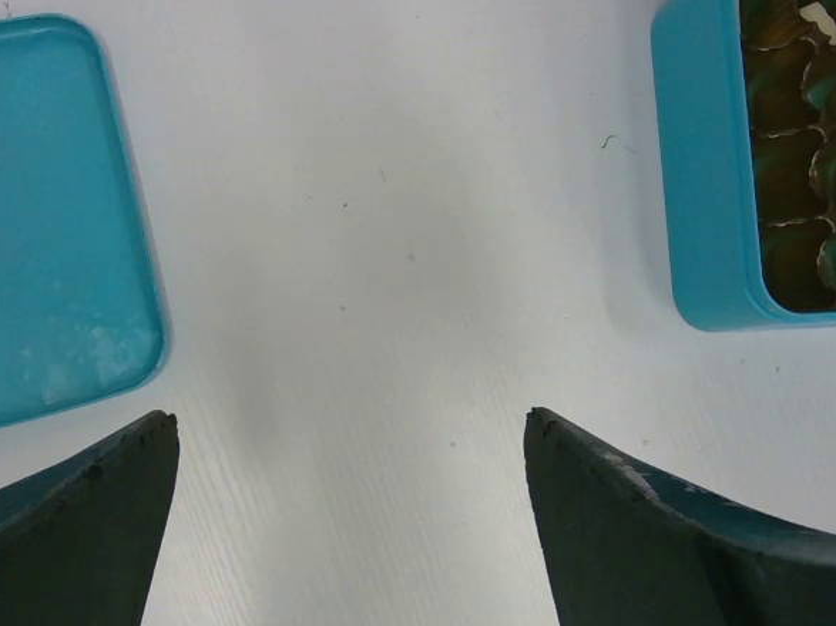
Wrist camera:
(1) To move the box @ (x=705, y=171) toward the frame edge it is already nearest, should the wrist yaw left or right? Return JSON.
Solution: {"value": "left"}
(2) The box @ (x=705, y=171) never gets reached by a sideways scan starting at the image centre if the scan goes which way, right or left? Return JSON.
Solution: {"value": "left"}
